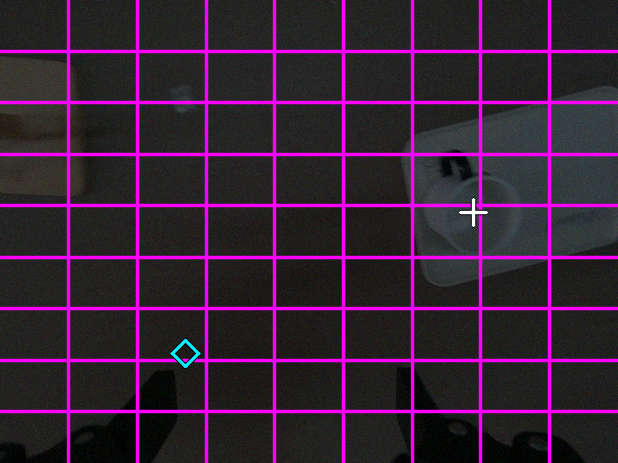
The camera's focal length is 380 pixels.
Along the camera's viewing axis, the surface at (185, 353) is 54.7 centimeters out.
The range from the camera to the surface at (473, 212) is 52.1 centimeters.
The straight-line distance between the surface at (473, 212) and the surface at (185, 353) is 46.0 centimeters.
